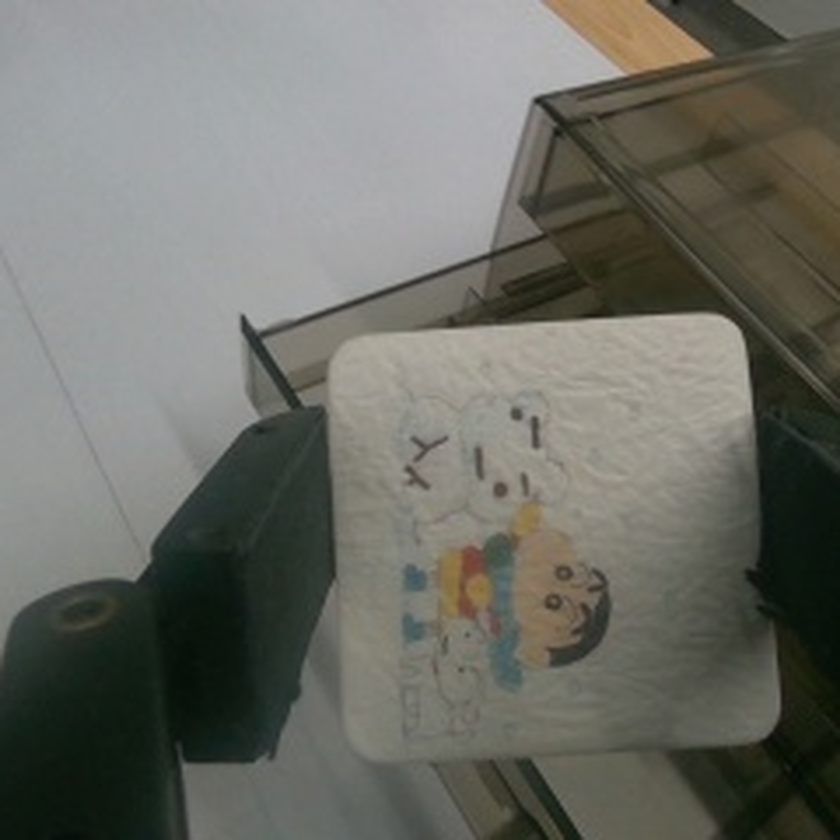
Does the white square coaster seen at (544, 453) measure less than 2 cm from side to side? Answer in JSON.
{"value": false}
